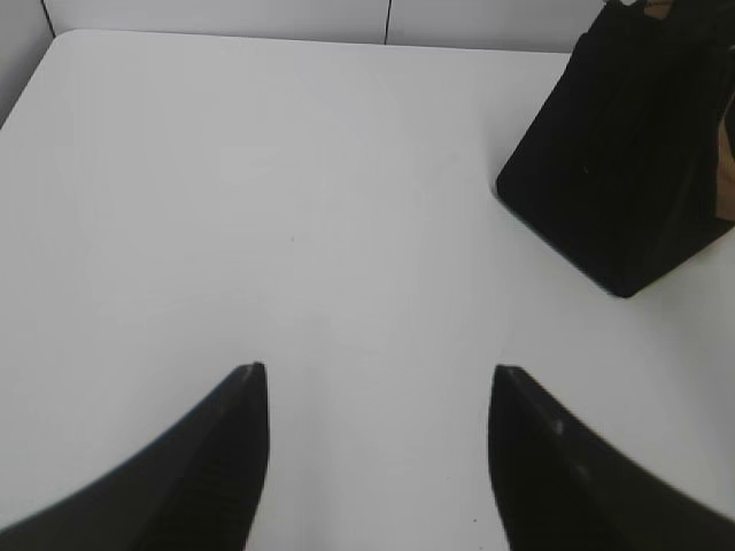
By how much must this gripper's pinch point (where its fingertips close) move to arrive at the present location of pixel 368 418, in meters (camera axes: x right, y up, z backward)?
(-0.004, -0.070, -0.244)

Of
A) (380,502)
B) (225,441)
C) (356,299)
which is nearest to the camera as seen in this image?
(225,441)

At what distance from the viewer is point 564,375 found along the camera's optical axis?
1.327ft

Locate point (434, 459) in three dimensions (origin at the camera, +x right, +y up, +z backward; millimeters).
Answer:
(40, -124, -350)

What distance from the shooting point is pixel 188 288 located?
1.375 feet

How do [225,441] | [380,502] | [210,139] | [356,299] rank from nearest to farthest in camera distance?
[225,441] → [380,502] → [356,299] → [210,139]

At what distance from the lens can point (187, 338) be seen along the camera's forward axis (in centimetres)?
39.0

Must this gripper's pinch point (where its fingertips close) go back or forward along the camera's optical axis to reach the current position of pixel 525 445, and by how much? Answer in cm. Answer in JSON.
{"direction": "back", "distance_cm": 2.5}

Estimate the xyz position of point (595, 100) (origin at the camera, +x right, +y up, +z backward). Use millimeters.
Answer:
(159, 113, -402)

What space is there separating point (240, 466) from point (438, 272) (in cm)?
37.1

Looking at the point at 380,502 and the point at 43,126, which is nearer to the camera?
the point at 380,502

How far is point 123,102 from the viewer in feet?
1.874

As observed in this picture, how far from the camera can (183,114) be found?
1.871 feet

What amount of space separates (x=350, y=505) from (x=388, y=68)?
0.521 m

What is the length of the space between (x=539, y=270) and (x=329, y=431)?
229mm

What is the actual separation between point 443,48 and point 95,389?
1.929ft

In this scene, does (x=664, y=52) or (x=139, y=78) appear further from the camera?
(x=139, y=78)

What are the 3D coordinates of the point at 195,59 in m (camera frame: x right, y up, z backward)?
(-0.200, 0.229, -0.649)

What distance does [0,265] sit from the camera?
413 millimetres

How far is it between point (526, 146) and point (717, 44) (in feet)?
0.560

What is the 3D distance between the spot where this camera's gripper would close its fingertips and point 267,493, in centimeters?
23.6

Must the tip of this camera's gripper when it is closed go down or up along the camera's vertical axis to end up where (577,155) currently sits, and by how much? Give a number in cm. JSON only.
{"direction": "up", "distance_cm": 11.2}

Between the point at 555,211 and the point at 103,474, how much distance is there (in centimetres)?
37.6

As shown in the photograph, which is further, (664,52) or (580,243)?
(580,243)

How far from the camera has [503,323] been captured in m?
0.432

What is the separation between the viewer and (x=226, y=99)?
59.8cm

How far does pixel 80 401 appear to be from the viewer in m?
0.350
